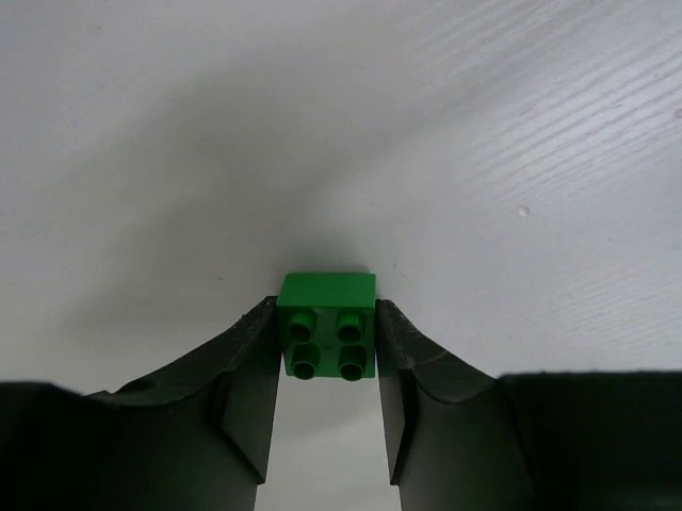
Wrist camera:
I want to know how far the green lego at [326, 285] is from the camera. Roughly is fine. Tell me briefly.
It's about 140 millimetres away.
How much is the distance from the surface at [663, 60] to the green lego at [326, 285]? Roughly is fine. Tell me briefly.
Close to 116 millimetres.
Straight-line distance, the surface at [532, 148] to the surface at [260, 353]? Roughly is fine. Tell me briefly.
About 99 millimetres apart.
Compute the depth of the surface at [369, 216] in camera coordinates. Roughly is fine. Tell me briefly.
Somewhere near 138 millimetres.
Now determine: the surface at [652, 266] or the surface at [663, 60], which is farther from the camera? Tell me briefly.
The surface at [652, 266] is further.
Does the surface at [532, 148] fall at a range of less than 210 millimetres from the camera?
yes
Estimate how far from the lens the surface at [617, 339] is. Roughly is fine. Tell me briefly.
Approximately 165 millimetres.
